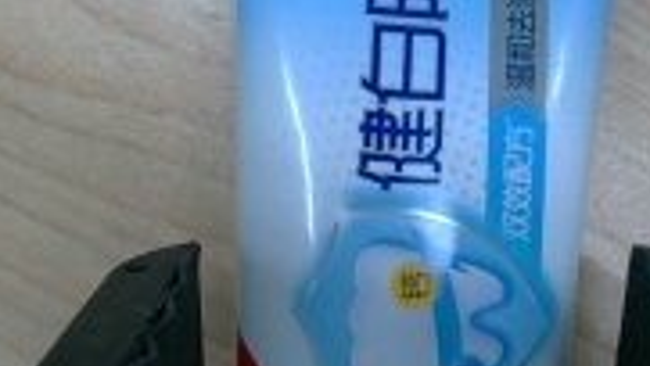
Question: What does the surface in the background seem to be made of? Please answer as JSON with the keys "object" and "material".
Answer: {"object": "background surface", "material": "wood or wood-effect laminate"}

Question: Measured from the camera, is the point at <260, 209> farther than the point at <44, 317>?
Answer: Nope

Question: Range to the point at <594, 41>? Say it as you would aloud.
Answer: Four inches

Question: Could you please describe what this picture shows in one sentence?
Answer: A blue and white toothpaste tube with Chinese lettering and a tooth design lies on a light wood-grain surface, with dark gripper fingers visible at the left and right edges.

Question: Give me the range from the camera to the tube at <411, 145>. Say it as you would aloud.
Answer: Four inches

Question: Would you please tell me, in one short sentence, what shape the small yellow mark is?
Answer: The small yellow mark is round.

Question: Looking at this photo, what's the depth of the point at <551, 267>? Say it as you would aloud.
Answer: Four inches

